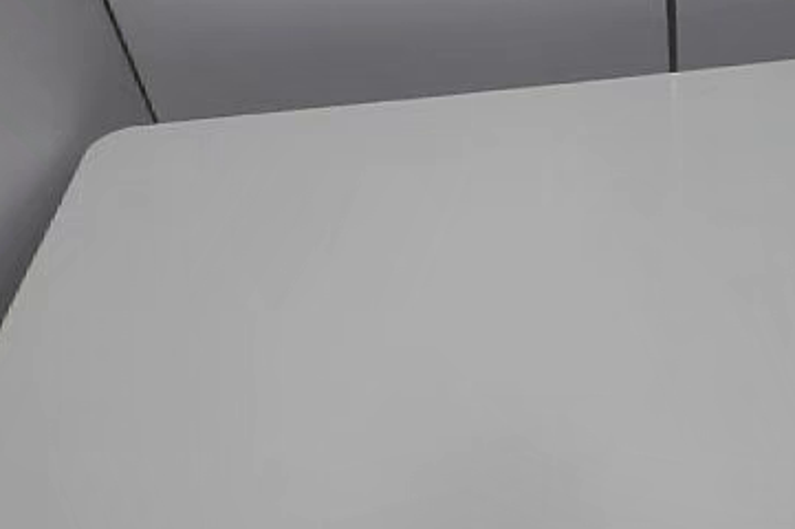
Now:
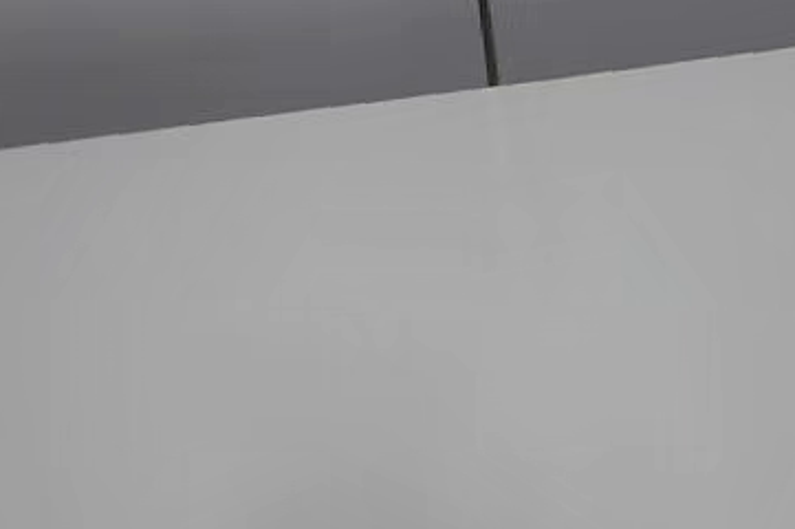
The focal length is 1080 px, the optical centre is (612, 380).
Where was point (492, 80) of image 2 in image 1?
[672, 66]
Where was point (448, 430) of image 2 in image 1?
[632, 310]
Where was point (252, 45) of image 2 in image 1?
[485, 38]
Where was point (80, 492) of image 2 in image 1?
[376, 337]
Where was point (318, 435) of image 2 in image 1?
[538, 309]
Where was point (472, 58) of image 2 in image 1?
[655, 51]
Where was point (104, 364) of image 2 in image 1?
[388, 258]
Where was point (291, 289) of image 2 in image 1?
[518, 213]
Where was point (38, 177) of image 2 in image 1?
[333, 131]
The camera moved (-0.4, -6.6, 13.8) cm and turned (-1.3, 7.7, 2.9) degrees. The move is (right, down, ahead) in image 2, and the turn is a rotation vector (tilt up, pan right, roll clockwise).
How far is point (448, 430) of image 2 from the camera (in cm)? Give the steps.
In image 1: (632, 310)
Lens distortion: small
Corrected for the turn = (632, 310) rotated by (1.3, -7.7, -2.9) degrees = (482, 288)
Parallax in y = 288 - 430 = -142 px
Pixels from centre = 288 - 380 = -92 px
Depth = (focal length × move down - pixels from centre × move ahead) / parallax = (1080 × (-6.6) - (-92) × 13.8) / (-142) = (-7128 - (-1269.6)) / (-142) = -5858.4 / (-142) = 41.3 cm
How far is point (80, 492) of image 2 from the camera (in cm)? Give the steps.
In image 1: (376, 337)
Lens distortion: small
Corrected for the turn = (376, 337) rotated by (1.3, -7.7, -2.9) degrees = (215, 326)
Parallax in y = 326 - 492 = -166 px
Pixels from centre = 326 - 380 = -54 px
Depth = (focal length × move down - pixels from centre × move ahead) / parallax = (1080 × (-6.6) - (-54) × 13.8) / (-166) = (-7128 - (-745.2)) / (-166) = -6382.8 / (-166) = 38.5 cm
